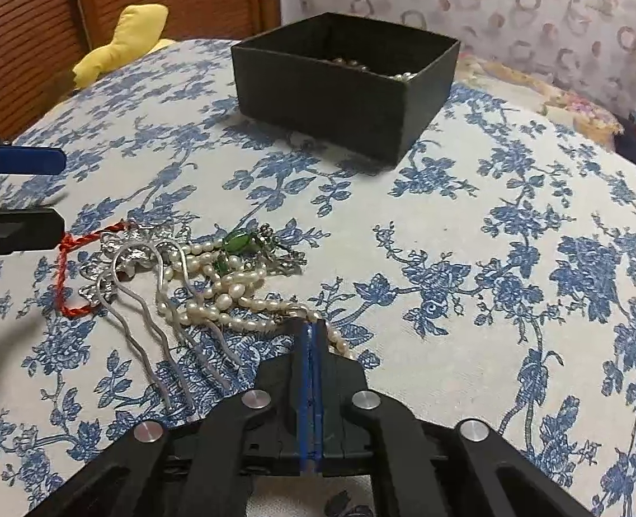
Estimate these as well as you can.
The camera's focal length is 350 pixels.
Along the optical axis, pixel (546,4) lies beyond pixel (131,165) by 92 centimetres.
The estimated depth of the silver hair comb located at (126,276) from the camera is 15 centimetres.
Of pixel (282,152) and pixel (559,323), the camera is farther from pixel (282,152).
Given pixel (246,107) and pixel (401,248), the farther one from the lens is pixel (246,107).
